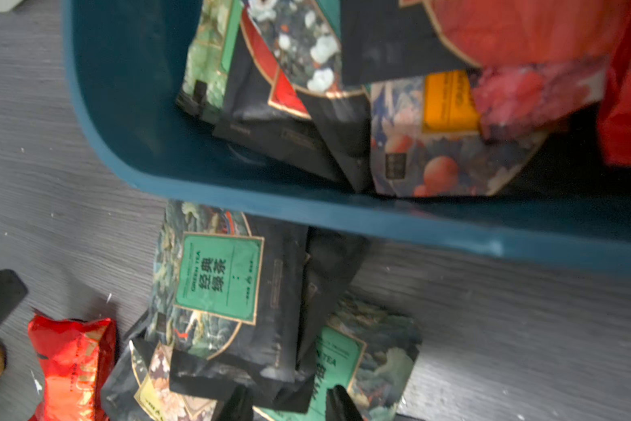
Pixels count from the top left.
What's the camera's distance to the red tea bag at pixel (74, 345)? 17 cm
Work out how far left or right the red tea bag at pixel (74, 345) is from the claw. 14 cm to the left
